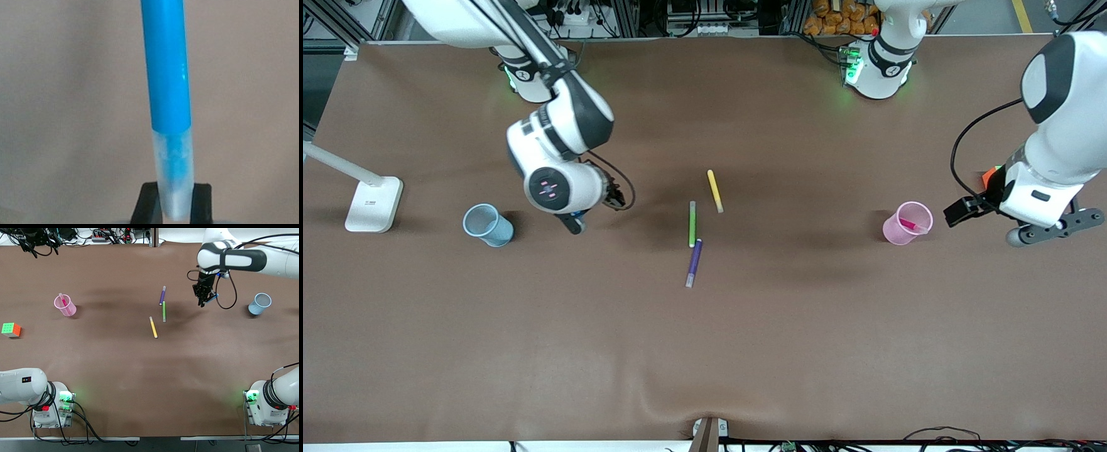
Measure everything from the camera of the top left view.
**Note to self: check how much farther the spot at column 32, row 1 is from the camera than the blue marker seen at column 162, row 25. Give it in m. Roughly is fine. Answer in JSON.**
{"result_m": 0.13}

**Give me the range from the camera to the spot at column 228, row 80. Give it in m. Roughly is fine. Answer in JSON.**
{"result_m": 0.32}

**What's the range from the camera to the spot at column 51, row 84 (m)? Roughly is fine. Answer in JSON.**
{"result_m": 0.29}

**What's farther from the viewpoint: the spot at column 284, row 105 or the spot at column 19, row 132? Answer in JSON.**
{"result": "spot at column 284, row 105"}

**How far does the camera sit from the spot at column 136, row 103 (m)? Roughly is fine. Answer in JSON.**
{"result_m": 0.32}

**What's the z-distance of the spot at column 161, row 14 from the camera (m)? Roughly is fine. Answer in JSON.**
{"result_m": 0.12}

**Distance, the spot at column 136, row 103 to the blue marker seen at column 162, row 25 (m)? Roughly is fine. Answer in JSON.**
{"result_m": 0.19}

